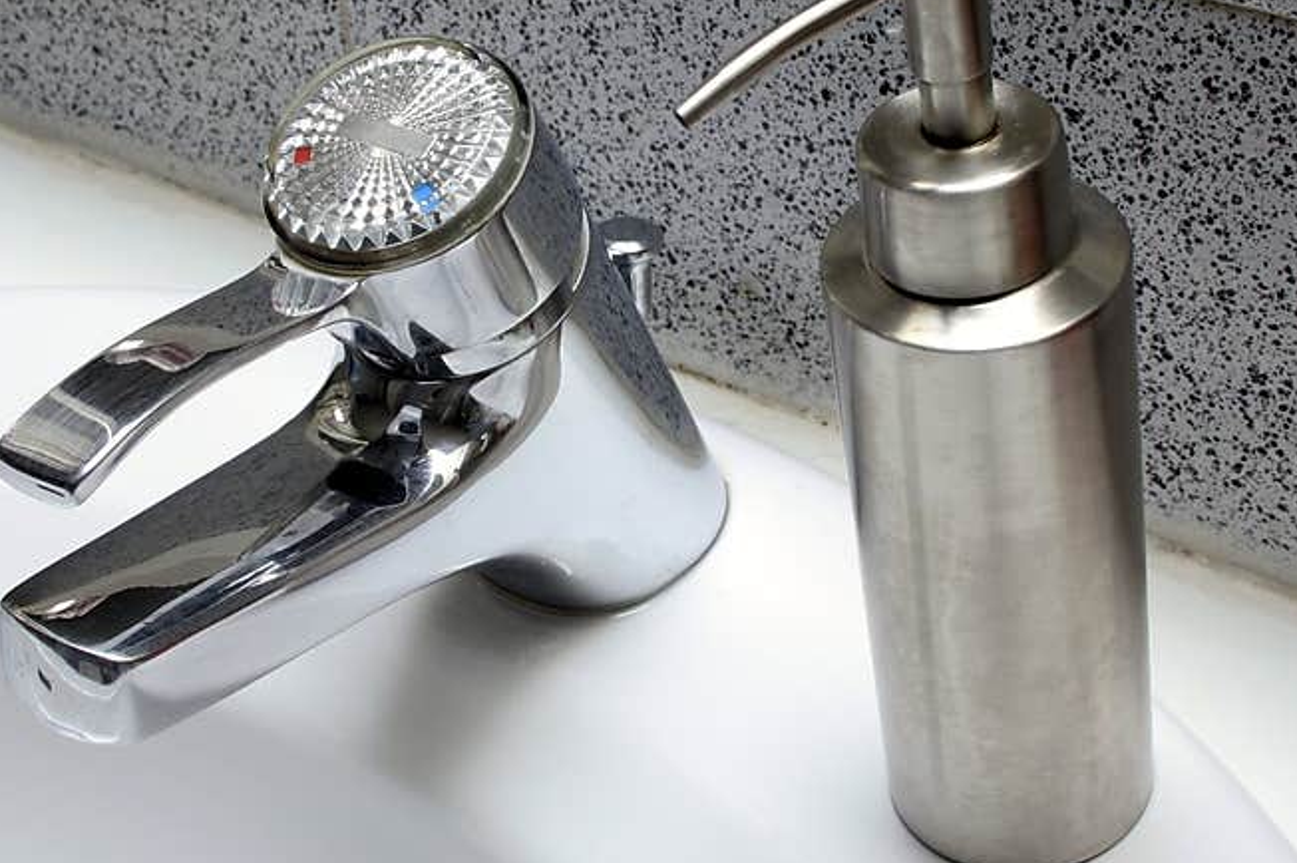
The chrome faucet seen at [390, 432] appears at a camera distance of 65 cm.
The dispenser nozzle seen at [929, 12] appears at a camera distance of 56 cm.
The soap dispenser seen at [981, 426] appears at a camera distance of 58 cm.
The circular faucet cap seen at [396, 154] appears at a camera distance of 62 cm.
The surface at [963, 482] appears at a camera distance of 59 cm.
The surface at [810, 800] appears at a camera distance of 68 cm.
